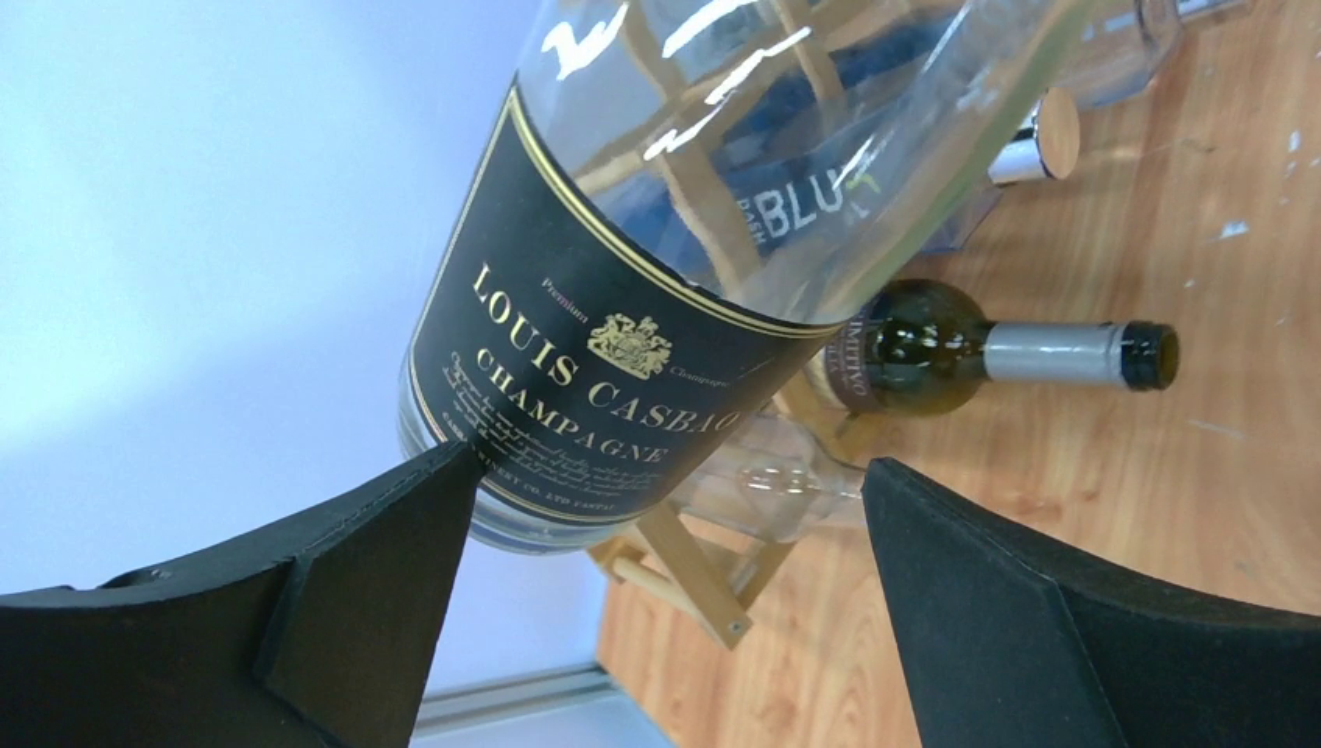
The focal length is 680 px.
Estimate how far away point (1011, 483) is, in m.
0.390
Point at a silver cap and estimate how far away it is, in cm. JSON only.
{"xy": [1038, 156], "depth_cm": 23.7}
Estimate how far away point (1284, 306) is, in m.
0.296
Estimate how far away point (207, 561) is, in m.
0.082
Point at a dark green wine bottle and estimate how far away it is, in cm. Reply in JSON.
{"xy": [905, 365], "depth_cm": 33.3}
